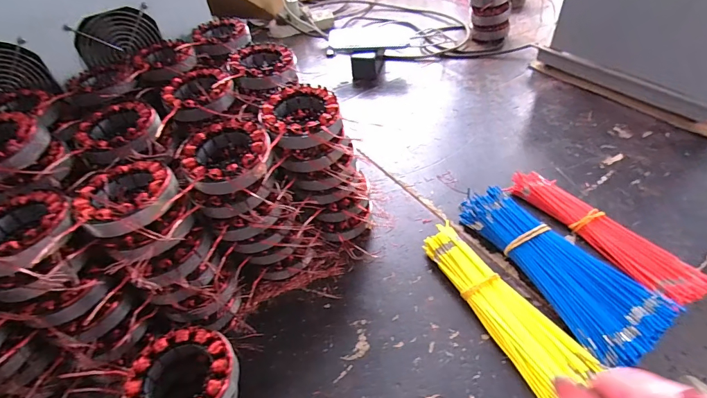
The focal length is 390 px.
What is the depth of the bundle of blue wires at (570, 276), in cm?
45.9
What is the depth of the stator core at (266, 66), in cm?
51.8
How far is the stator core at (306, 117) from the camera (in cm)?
42.5
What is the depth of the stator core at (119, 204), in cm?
36.2
